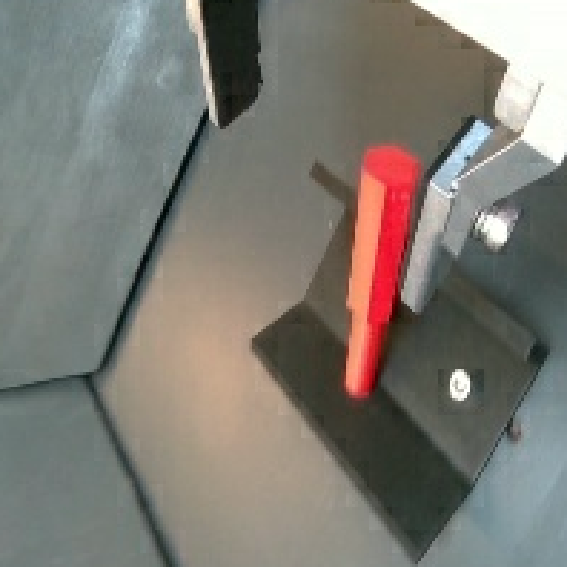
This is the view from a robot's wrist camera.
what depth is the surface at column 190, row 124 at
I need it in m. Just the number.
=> 0.350
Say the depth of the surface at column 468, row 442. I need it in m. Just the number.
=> 0.208
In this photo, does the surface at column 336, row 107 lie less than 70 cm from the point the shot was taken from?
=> Yep.
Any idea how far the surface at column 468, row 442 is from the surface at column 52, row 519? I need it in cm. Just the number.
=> 29.8
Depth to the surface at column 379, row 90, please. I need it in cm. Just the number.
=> 26.7
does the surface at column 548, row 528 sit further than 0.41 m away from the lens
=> Nope.
